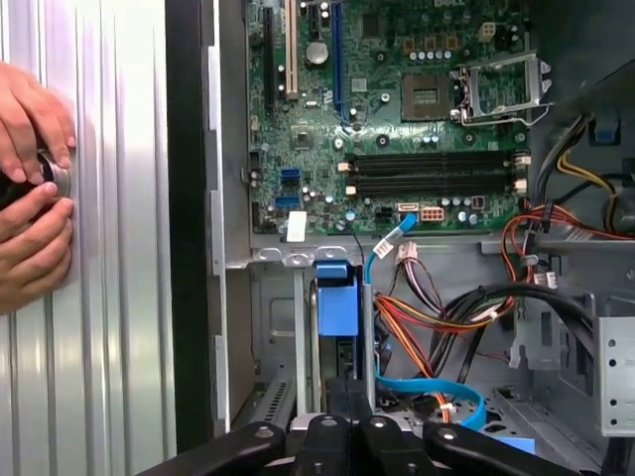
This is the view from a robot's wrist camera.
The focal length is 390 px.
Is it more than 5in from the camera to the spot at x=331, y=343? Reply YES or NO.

YES.

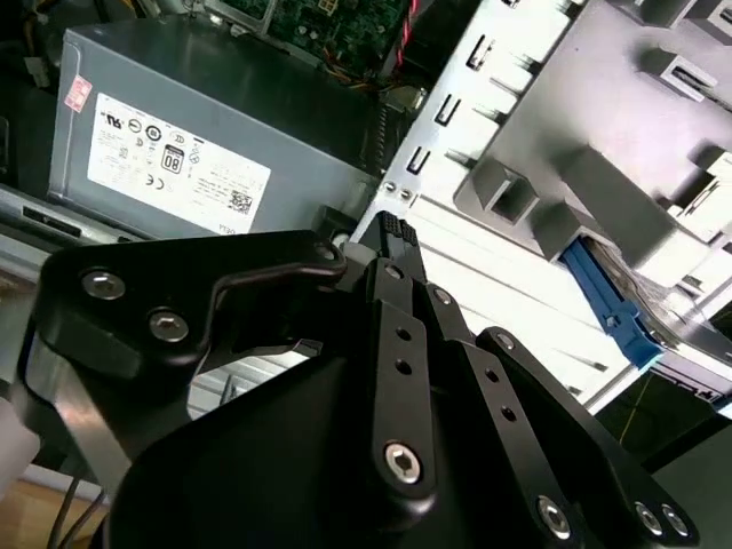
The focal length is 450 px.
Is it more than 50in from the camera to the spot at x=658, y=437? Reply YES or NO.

YES.

